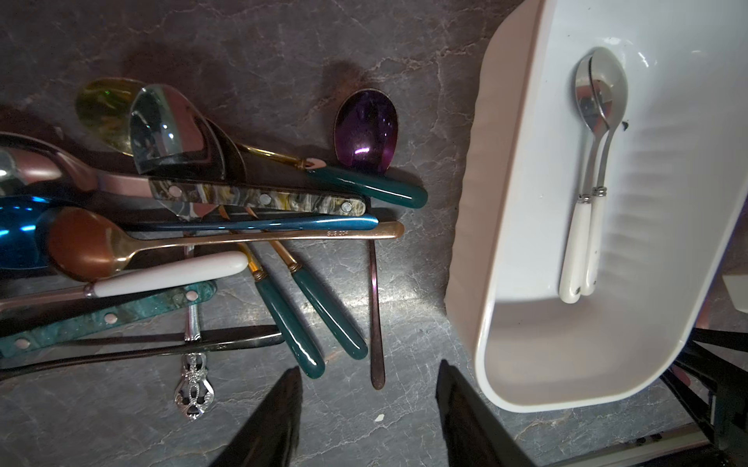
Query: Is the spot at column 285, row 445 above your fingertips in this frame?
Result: no
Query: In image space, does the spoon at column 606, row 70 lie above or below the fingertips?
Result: above
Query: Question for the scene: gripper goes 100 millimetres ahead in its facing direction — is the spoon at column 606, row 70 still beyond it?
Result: yes
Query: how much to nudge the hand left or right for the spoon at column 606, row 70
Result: right by 165 millimetres
